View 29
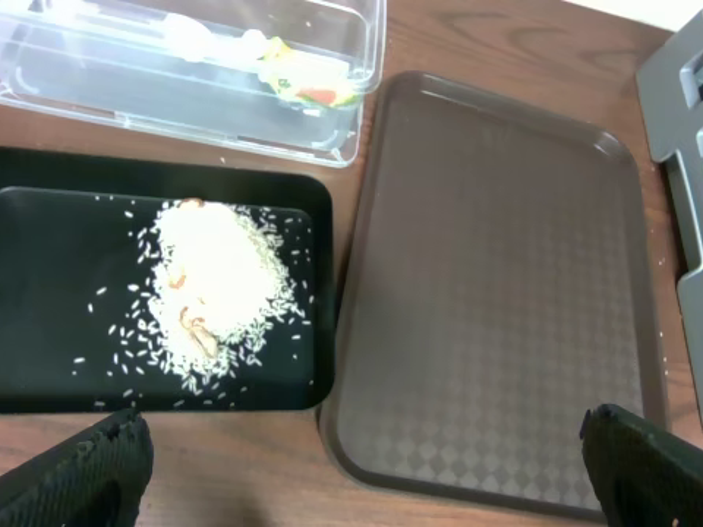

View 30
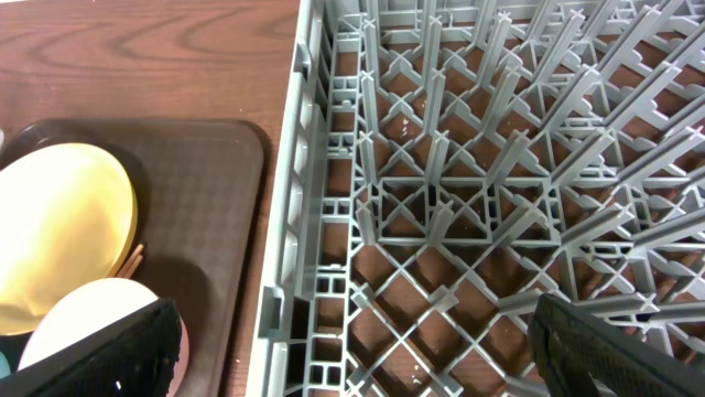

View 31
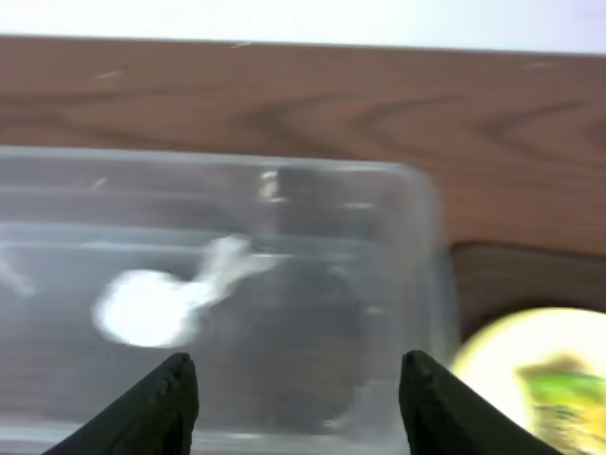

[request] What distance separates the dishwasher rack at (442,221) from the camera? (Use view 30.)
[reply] About 24.4 cm
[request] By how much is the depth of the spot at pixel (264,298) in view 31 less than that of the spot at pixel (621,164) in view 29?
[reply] 25.5 cm
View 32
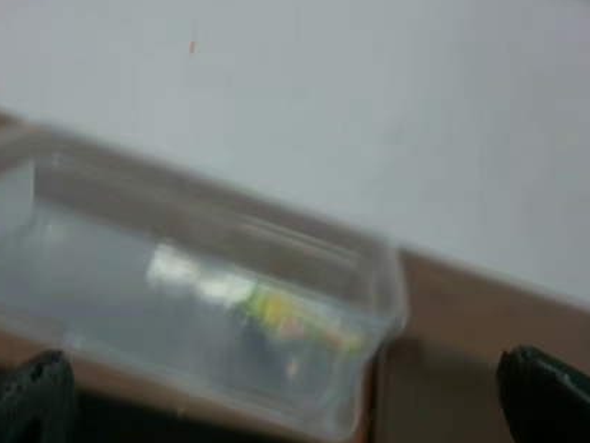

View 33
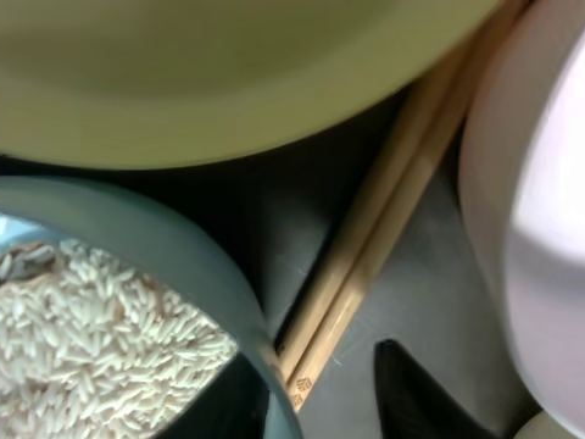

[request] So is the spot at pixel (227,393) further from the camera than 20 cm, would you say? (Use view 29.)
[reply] Yes
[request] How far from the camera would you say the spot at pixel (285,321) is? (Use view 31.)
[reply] About 26.6 cm
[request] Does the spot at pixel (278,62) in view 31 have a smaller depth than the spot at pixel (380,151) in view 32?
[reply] Yes
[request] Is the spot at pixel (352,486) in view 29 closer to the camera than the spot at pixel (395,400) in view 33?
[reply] No
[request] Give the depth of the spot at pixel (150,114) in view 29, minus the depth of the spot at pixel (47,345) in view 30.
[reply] 15.1 cm
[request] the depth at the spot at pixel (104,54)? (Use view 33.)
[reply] About 8.6 cm
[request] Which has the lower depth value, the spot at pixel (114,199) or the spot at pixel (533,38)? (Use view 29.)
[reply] The spot at pixel (114,199)
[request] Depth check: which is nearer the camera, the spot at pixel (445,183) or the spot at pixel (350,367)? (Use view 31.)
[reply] The spot at pixel (350,367)
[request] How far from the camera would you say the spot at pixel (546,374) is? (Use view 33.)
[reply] About 7.4 cm
